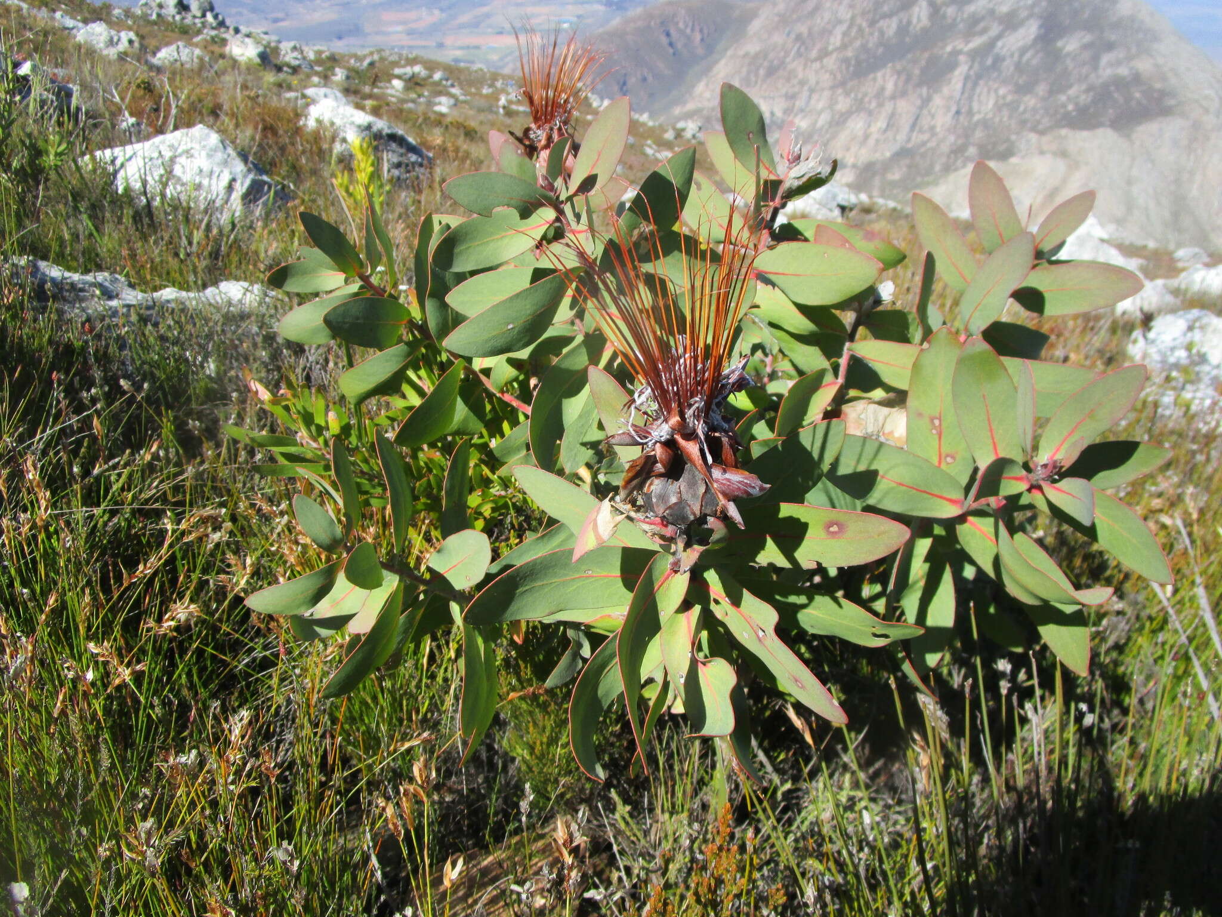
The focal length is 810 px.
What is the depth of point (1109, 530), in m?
0.597
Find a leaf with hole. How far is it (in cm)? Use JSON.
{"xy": [812, 536], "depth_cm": 52.0}
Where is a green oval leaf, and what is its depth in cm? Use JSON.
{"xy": [558, 584], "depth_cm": 53.4}
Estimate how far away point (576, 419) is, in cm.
60.7
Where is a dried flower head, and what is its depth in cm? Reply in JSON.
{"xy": [676, 369], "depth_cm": 41.7}
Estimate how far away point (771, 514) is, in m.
0.540
